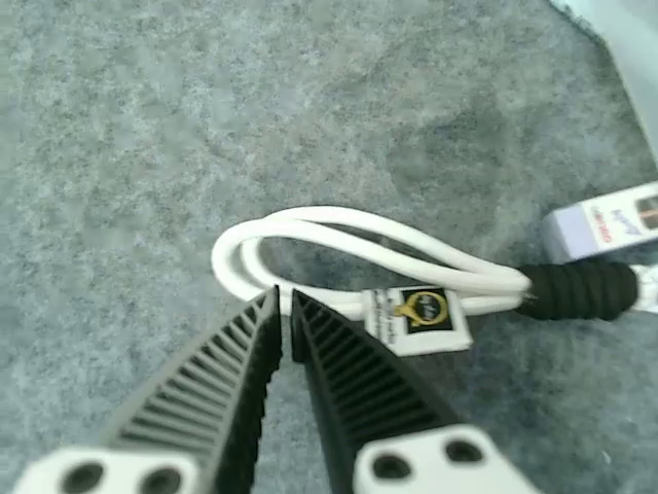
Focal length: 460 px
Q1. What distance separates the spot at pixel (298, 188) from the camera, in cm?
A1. 14.5

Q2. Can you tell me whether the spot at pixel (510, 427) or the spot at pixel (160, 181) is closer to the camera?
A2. spot at pixel (510, 427)

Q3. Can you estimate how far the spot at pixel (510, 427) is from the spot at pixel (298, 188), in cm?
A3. 9.2

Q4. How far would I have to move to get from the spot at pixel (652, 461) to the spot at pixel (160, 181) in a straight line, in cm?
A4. 16.5

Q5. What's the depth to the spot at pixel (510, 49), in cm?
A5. 14.4

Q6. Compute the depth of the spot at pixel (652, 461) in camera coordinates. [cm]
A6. 12.4

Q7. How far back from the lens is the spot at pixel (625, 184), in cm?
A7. 13.6

